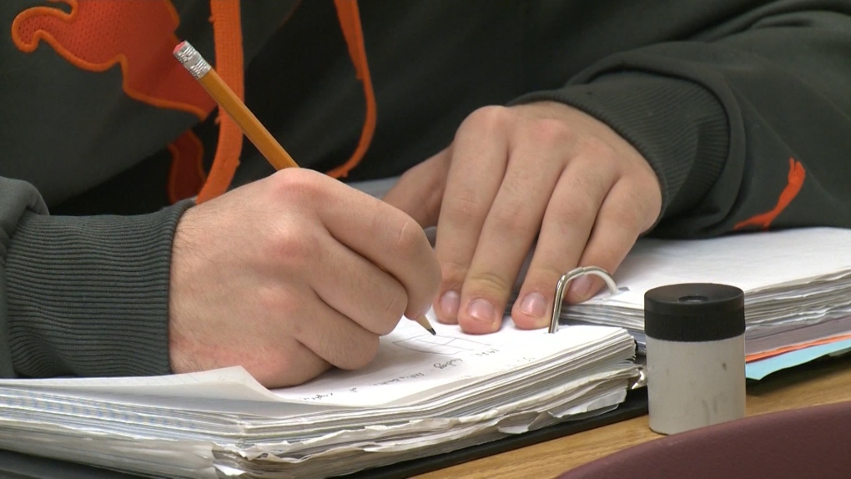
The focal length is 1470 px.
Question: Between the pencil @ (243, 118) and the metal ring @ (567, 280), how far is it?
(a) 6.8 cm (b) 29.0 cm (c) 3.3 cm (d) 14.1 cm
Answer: d

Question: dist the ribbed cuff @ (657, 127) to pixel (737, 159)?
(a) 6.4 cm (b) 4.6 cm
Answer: b

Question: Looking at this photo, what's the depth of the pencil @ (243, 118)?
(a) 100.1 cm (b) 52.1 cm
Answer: b

